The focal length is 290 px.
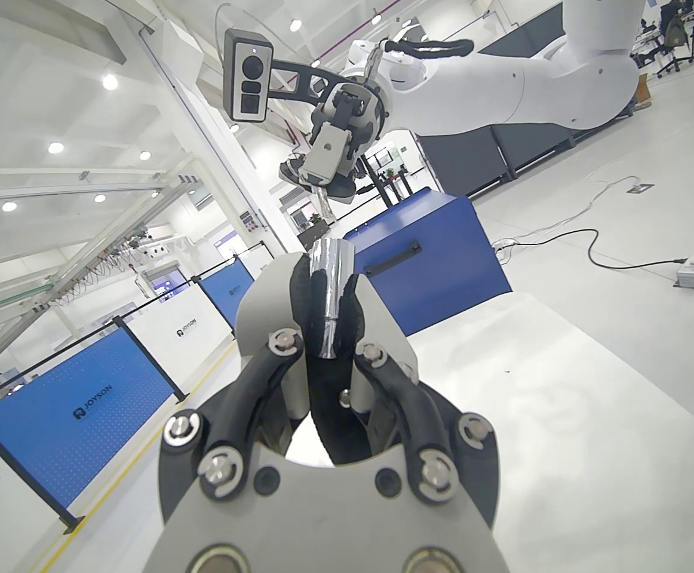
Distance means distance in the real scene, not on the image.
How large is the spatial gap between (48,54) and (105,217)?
11.809 feet

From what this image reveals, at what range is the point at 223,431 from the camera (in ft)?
0.216

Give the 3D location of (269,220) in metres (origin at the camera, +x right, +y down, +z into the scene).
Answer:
(-1.700, -1.459, 6.174)

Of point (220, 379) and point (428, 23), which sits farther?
point (428, 23)

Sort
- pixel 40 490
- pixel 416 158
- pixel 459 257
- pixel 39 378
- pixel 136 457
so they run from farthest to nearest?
pixel 416 158, pixel 136 457, pixel 39 378, pixel 40 490, pixel 459 257

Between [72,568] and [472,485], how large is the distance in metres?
2.710

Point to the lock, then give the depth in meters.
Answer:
(332,270), 0.120 meters

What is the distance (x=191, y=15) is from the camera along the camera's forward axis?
3.958m

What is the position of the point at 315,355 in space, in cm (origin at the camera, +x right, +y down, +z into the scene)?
(-1.3, 2.7, 11.2)

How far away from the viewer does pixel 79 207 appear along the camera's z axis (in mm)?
4948

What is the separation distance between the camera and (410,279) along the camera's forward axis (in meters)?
0.679

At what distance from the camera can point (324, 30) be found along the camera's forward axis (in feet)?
19.327

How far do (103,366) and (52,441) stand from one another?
74.6 centimetres

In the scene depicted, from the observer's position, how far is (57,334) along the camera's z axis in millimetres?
4915

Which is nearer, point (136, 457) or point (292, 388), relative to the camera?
point (292, 388)

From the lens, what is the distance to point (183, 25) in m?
4.036

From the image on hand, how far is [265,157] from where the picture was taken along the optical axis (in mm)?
7385

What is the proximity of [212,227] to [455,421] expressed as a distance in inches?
290.69

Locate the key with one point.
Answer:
(325, 201)
